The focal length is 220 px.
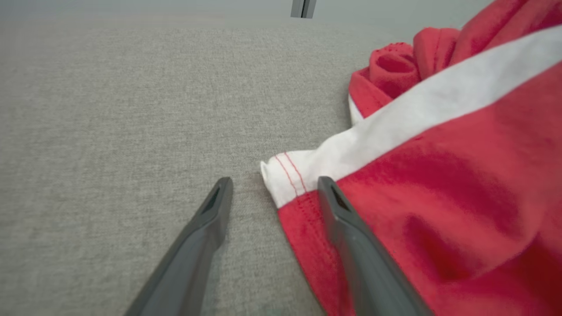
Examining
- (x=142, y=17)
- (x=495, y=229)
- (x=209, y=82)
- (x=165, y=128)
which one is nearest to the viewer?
(x=495, y=229)

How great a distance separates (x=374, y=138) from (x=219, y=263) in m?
0.085

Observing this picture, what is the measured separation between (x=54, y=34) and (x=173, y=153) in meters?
0.189

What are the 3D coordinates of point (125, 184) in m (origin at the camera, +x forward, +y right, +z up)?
(0.098, -0.070, -0.014)

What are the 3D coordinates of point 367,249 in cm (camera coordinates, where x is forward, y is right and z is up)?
(6.5, 2.6, -2.9)

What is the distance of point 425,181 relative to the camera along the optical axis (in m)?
0.083

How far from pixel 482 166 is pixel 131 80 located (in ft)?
0.627

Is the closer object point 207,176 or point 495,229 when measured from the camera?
point 495,229

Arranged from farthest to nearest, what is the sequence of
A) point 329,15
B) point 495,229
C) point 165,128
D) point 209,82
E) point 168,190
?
point 329,15
point 209,82
point 165,128
point 168,190
point 495,229

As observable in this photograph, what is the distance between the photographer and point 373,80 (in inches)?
5.25

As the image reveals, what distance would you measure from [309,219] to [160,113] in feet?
0.340

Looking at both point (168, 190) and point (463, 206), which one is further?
point (168, 190)

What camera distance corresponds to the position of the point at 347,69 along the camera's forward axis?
0.189 meters

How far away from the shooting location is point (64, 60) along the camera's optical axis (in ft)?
0.494

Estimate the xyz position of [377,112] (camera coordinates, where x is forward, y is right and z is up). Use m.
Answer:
(0.106, 0.048, 0.020)

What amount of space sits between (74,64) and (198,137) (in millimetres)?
120

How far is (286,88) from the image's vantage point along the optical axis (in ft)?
0.518

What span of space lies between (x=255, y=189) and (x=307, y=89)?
92 millimetres

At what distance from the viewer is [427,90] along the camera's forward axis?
9.2cm

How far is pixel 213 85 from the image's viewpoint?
0.150m

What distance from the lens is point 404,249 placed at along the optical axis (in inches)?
3.10

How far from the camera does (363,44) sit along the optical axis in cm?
23.7
